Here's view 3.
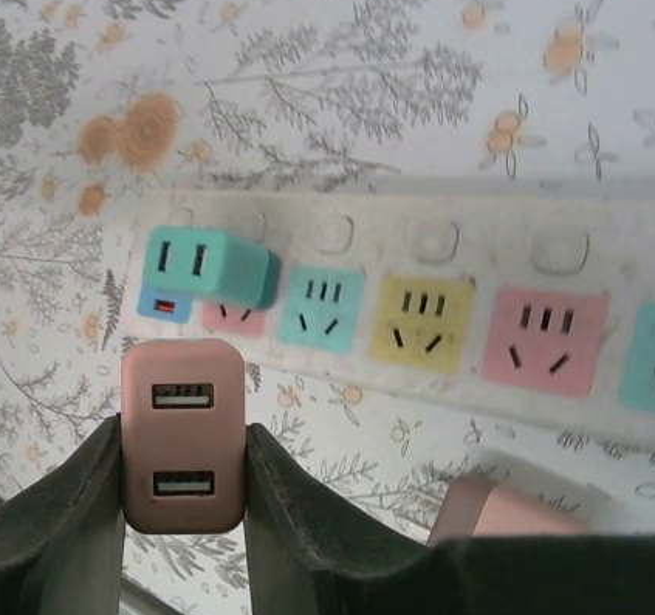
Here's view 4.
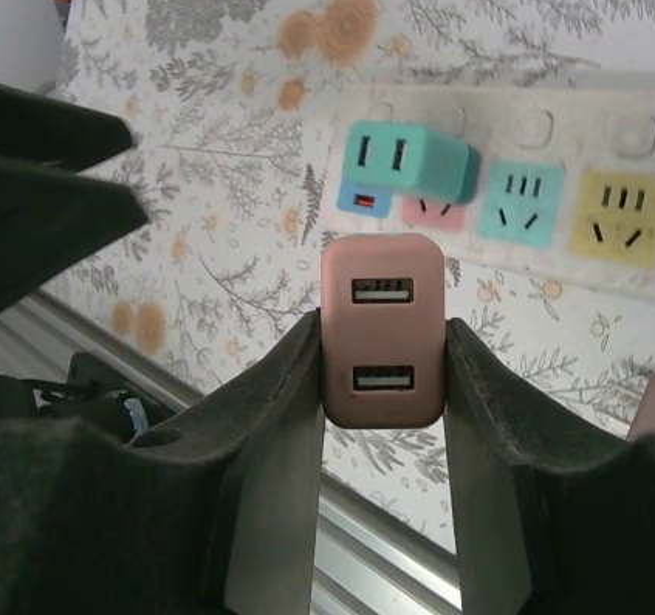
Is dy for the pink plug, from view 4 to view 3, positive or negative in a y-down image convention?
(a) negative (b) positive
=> (b) positive
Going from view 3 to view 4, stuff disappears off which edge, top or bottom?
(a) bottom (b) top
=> (b) top
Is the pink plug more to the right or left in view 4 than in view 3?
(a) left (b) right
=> (b) right
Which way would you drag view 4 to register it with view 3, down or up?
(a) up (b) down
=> (b) down
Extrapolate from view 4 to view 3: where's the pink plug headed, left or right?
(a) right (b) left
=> (b) left
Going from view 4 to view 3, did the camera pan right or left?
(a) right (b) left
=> (a) right
